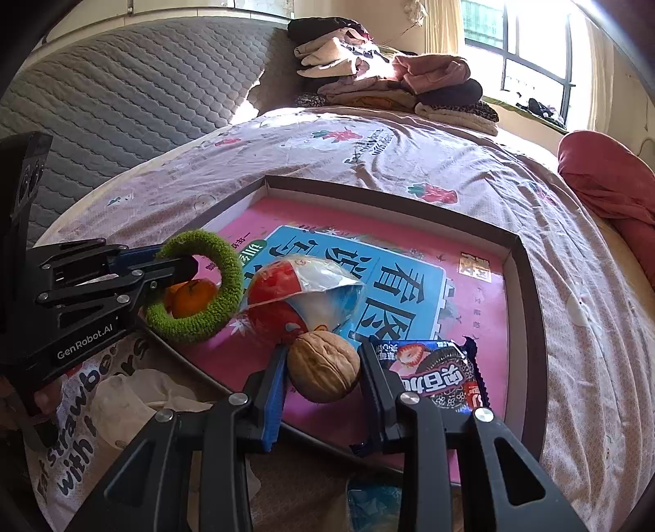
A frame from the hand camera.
point x=322, y=192 camera distance: 27.2 cm
dist point x=322, y=192 to point x=454, y=189: 20.4 cm
depth reading for point x=387, y=282: 19.1 cm
depth reading for point x=454, y=189: 31.9 cm
estimated depth of point x=355, y=379: 10.2 cm
camera range to point x=407, y=415: 7.1 cm
deeper of point x=126, y=230 and point x=423, y=249: Point x=126, y=230
